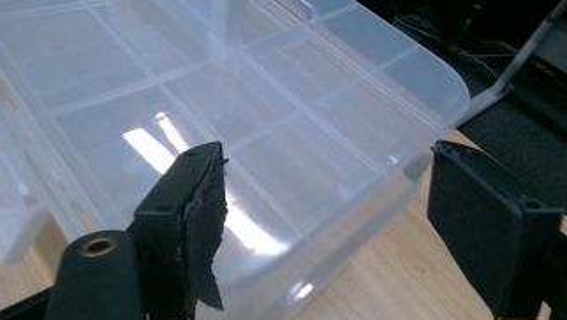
What distance is the surface at (442, 303) from the camera at? Tell me briefly.
Answer:
I'd say 1.0 feet.
how far away is the surface at (337, 312) from the camera in this shot
Tell me briefly.
Answer:
1.0 feet or so.
What's the front-to-back distance from the surface at (48, 213) to the surface at (536, 152), relative to the camera? Tell me briefly.
Answer:
Approximately 4.1 feet.
